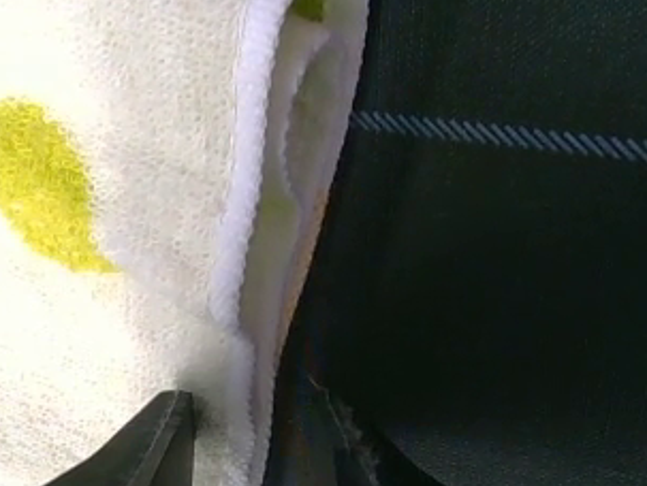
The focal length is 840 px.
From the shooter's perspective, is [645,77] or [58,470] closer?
[645,77]

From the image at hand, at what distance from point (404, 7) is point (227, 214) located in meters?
0.039

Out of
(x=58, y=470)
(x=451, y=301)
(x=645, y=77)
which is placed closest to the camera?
(x=645, y=77)

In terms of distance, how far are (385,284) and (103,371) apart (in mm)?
57

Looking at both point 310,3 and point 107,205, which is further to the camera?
point 107,205

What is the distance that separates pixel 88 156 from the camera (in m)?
0.136

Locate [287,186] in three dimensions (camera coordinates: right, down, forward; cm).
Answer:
(-0.6, -0.8, 12.5)

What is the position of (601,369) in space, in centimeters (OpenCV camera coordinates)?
(3.9, 1.8, 12.0)

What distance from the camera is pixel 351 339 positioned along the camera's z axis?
0.138 m

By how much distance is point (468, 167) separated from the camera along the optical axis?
0.121 meters

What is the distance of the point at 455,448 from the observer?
5.32 inches

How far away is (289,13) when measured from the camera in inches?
4.49

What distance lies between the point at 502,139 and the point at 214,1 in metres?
0.043

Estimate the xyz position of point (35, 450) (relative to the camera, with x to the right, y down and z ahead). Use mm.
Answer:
(-57, 41, 158)

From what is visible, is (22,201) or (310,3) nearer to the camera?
(310,3)

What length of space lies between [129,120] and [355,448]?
6.0 centimetres

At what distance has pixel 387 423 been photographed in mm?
140

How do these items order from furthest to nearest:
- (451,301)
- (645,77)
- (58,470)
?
(58,470) > (451,301) > (645,77)

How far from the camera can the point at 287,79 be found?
11.6cm

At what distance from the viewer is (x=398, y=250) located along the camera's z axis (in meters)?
0.130

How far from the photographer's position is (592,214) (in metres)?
0.115

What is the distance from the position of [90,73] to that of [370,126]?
43 mm
